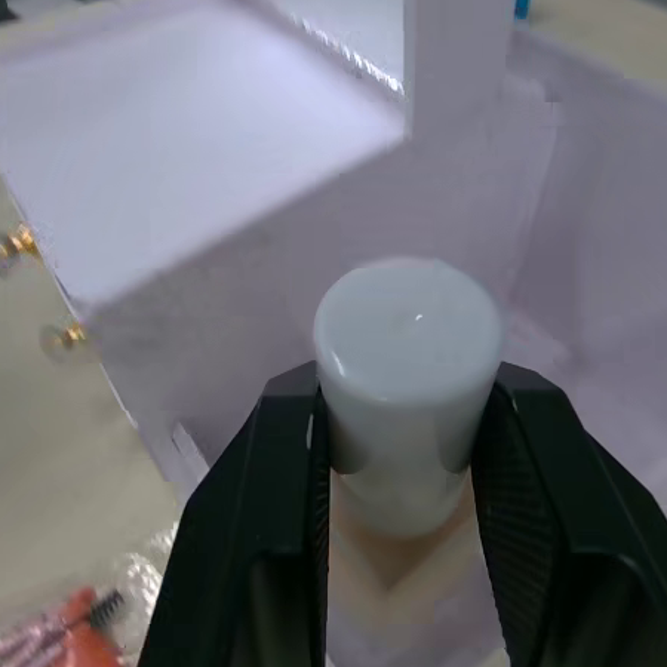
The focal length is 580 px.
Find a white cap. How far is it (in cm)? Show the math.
Location: (406, 368)
Opposite edges: (325, 398), (486, 398)
Size in pixels = 486 − 325 = 161 px
Physical size ≈ 2.1 cm
Depth = focal length × physical size ÷ size in pixels = 580 × 2.1 ÷ 161 = 7.6 cm
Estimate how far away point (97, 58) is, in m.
0.237
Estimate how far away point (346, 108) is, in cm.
20.3
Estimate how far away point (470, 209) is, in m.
0.213
